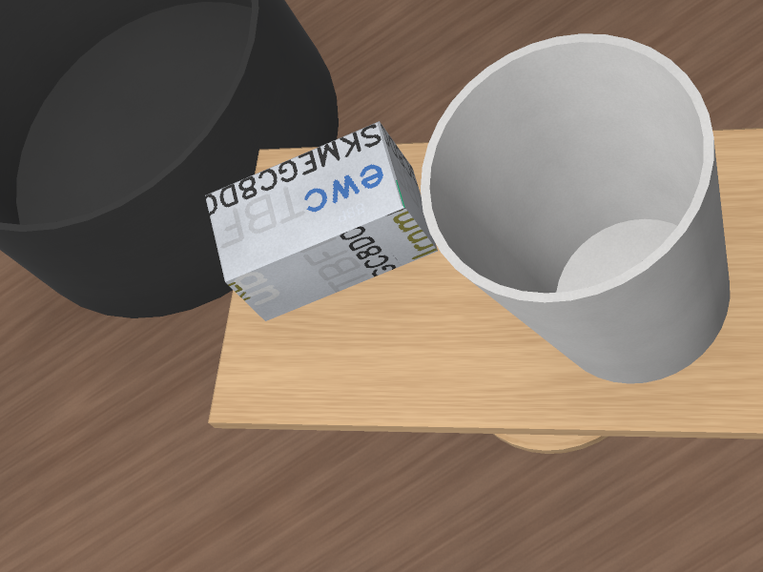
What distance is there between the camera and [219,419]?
0.67m

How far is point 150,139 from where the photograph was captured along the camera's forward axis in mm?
839

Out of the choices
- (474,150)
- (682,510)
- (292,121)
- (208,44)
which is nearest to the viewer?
(474,150)

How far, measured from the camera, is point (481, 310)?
65.3 cm

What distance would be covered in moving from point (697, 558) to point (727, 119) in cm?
18.5

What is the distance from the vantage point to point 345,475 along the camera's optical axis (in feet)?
2.42

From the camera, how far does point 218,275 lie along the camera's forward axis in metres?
0.78

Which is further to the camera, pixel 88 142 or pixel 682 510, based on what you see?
pixel 88 142

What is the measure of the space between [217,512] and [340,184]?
172 mm

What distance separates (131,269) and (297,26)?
129mm

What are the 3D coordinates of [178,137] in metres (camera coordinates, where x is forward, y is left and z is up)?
(0.833, 0.093, 0.068)

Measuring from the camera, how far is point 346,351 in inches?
26.21

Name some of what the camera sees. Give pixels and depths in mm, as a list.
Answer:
- box (319, 222): 647 mm

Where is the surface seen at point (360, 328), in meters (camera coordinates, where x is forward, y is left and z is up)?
(0.668, 0.008, -0.016)

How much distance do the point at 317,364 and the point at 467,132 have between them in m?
0.13

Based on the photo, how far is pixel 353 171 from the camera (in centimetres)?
65.1

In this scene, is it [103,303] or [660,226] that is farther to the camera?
[103,303]

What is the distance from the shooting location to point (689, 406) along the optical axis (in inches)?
24.04
